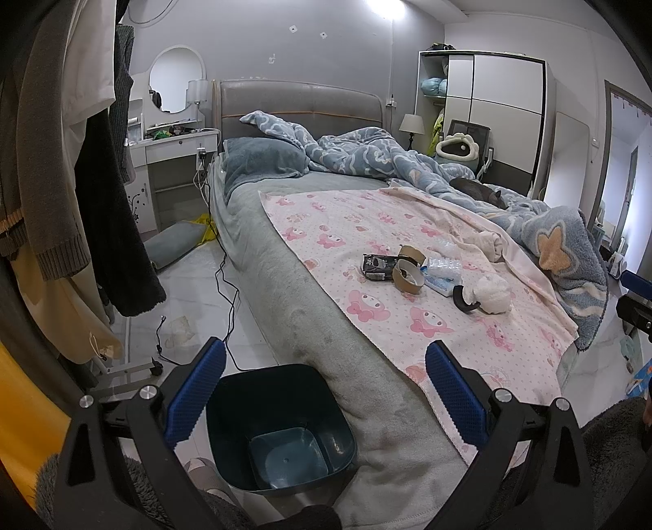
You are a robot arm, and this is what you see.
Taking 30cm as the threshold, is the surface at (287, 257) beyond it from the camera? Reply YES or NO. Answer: YES
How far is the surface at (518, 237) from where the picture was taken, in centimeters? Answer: About 45.7cm
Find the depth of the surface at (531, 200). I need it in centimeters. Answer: About 69.7cm
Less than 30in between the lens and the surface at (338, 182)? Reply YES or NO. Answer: NO
